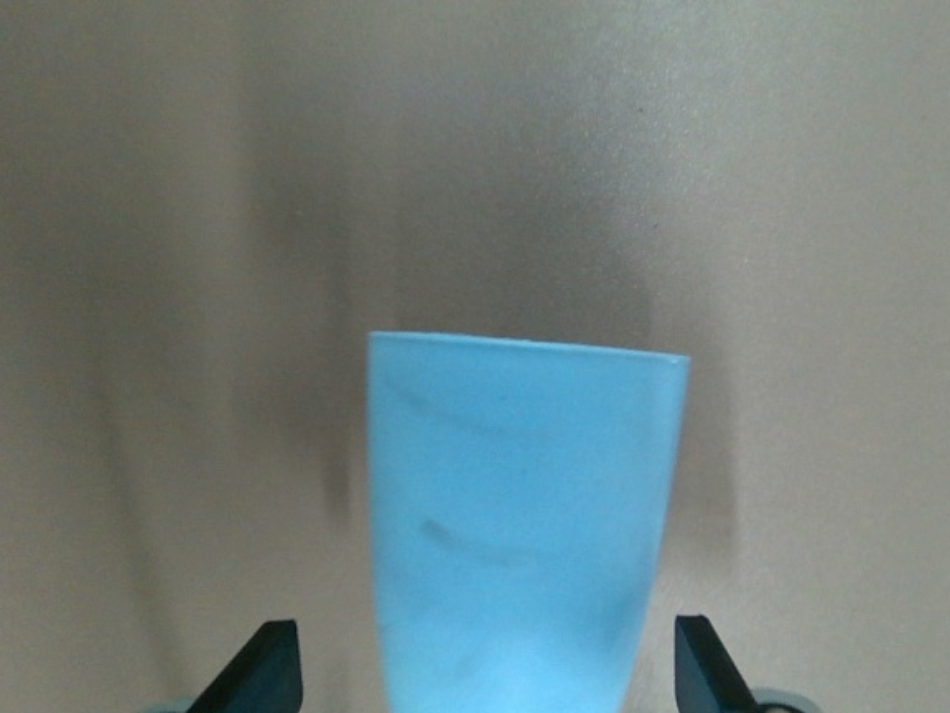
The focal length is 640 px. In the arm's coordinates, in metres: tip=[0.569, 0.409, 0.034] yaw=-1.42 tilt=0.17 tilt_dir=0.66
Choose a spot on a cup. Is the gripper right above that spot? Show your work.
Cup: pixel (519, 527)
Where the gripper would land: (489, 629)
Offset right in the image: about 0.009 m
Offset up in the image: about 0.029 m
Image right, in the arm's axes = (cos(yaw), sin(yaw)) = (cos(-1.42), sin(-1.42)) = (0.150, -0.989)
Image up, in the arm's axes = (-sin(yaw), cos(yaw)) = (0.989, 0.150)
Move = offset right * image right + offset up * image up = 0.009 * (0.150, -0.989) + 0.029 * (0.989, 0.150) = (0.030, -0.005) m
Goal = tip + move = (0.569, 0.409) + (0.030, -0.005) = (0.599, 0.404) m
Length of the move = sqrt(0.030^2 + (-0.005)^2) = 0.030 m
Lined up (within 0.02 m)? 0.030 >= 0.02, so no
